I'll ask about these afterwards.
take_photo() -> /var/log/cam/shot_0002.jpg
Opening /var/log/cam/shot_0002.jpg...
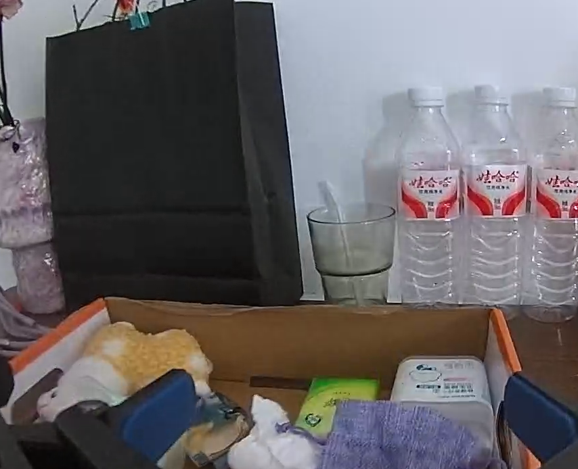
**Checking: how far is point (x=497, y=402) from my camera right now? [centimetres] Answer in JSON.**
{"answer_cm": 26.6}

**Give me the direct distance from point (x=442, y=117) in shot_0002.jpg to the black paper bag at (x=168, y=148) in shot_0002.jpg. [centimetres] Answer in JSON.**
{"answer_cm": 25.5}

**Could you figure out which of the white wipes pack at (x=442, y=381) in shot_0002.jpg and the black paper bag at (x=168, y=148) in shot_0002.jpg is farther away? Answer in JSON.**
{"answer": "black paper bag"}

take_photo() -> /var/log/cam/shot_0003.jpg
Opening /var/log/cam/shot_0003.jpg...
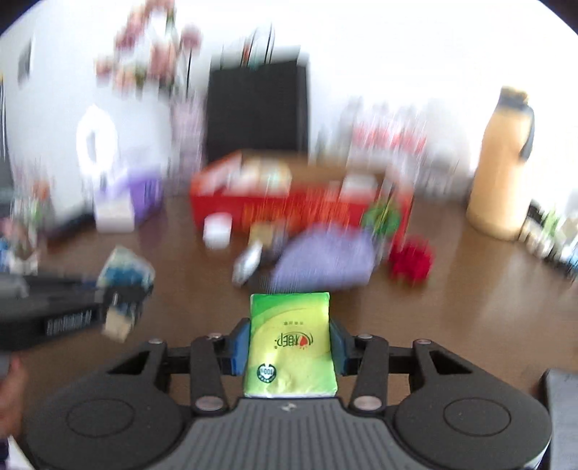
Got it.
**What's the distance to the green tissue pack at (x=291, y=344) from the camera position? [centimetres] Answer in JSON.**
{"answer_cm": 11.1}

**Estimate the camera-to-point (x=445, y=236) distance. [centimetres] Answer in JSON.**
{"answer_cm": 41.5}

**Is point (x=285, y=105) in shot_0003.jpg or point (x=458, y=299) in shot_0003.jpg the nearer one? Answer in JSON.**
{"answer": "point (x=458, y=299) in shot_0003.jpg"}

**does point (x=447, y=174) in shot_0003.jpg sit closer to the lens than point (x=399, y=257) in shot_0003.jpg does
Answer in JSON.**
{"answer": false}

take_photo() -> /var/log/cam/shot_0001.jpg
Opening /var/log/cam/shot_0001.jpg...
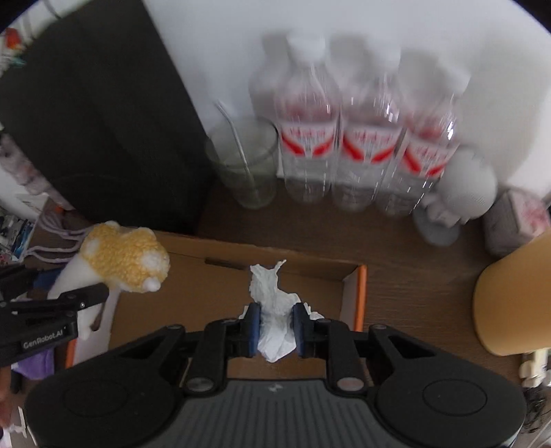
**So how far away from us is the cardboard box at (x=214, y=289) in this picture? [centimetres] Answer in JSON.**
{"answer_cm": 28.6}

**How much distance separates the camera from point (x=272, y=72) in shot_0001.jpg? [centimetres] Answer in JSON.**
{"answer_cm": 20.4}

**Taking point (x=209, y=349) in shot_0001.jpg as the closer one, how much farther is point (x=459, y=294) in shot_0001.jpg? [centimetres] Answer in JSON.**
{"answer_cm": 18.9}

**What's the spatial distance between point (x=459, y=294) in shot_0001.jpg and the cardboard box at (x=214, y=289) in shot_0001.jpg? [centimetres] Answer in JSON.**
{"answer_cm": 30.6}

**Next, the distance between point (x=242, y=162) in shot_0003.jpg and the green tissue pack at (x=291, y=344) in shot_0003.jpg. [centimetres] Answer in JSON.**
{"answer_cm": 52.8}

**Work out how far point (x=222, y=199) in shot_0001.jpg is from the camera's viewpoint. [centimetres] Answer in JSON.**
{"answer_cm": 34.5}

